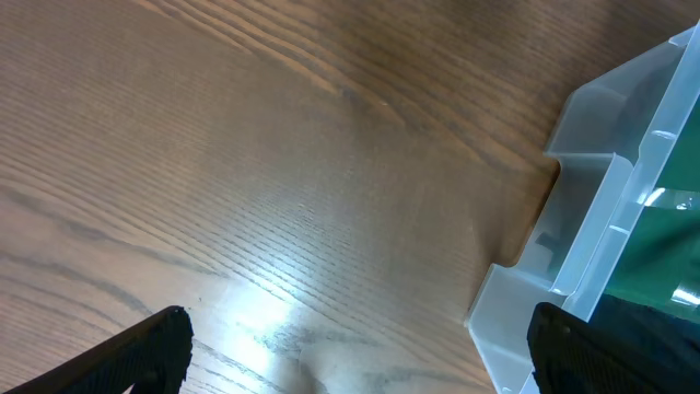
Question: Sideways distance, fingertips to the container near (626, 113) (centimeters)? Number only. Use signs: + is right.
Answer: +18.8

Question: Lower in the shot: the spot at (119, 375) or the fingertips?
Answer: the spot at (119, 375)

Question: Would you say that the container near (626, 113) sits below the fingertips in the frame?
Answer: no

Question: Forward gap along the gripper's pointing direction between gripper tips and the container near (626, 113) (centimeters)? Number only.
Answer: 17.1

